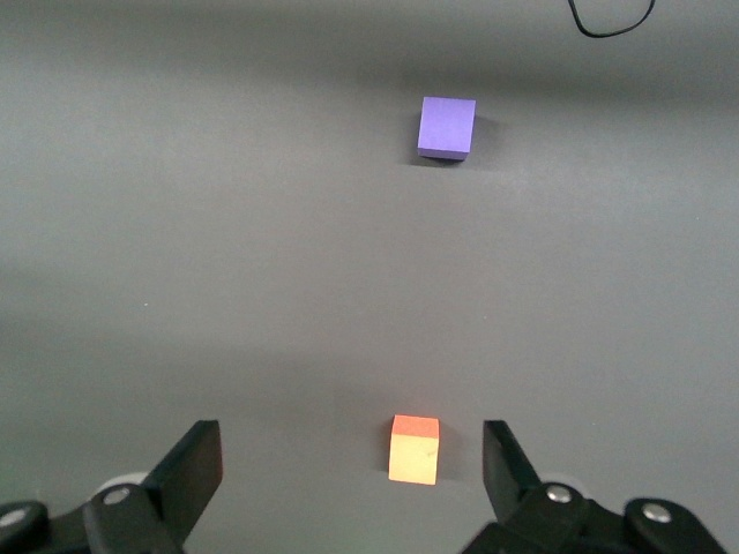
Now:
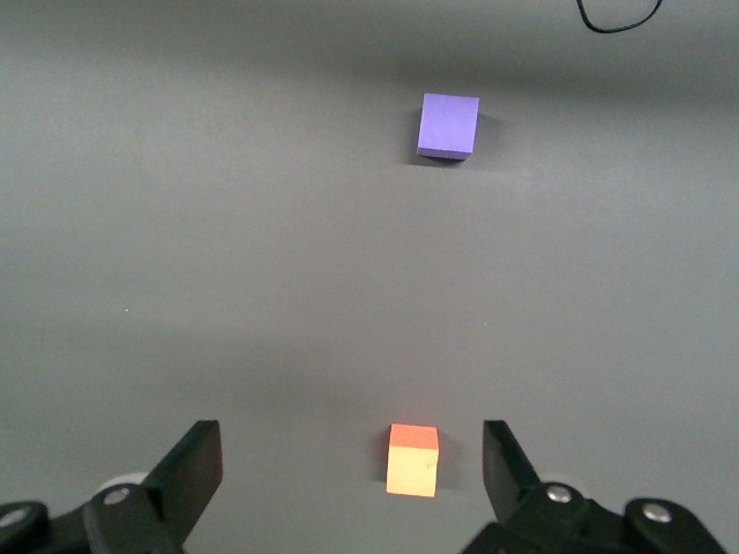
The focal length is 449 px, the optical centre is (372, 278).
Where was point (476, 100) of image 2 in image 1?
[473, 103]
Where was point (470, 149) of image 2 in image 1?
[467, 149]
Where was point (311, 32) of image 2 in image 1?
[318, 42]
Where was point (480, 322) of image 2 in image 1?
[480, 316]
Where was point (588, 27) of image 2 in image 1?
[582, 32]
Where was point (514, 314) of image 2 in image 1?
[512, 308]
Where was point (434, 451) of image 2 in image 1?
[435, 440]
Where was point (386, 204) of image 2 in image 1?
[389, 203]
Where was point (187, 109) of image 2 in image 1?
[204, 115]
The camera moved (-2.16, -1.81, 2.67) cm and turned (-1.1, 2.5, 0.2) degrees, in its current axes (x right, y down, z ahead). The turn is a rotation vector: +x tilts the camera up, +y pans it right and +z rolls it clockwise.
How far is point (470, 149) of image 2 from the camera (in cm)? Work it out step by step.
Match in image 1: (467, 149)
Lens distortion: small
Corrected for the turn = (467, 149) rotated by (1.1, -2.5, -0.2) degrees = (447, 140)
Disparity in x = 447 - 470 = -23 px
Pixels from centre = 447 - 372 = 75 px
Depth = (focal length × move right - pixels from centre × move ahead) / disparity = (449 × (-2.16) - 75 × 2.67) / (-23) = (-969.84 - 200.25) / (-23) = -1170.09 / (-23) = 50.9 cm
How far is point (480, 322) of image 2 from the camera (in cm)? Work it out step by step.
Match in image 1: (480, 316)
Lens distortion: small
Corrected for the turn = (480, 316) rotated by (1.1, -2.5, -0.2) degrees = (459, 307)
Disparity in x = 459 - 480 = -21 px
Pixels from centre = 459 - 372 = 87 px
Depth = (focal length × move right - pixels from centre × move ahead) / disparity = (449 × (-2.16) - 87 × 2.67) / (-21) = (-969.84 - 232.29) / (-21) = -1202.13 / (-21) = 57.2 cm
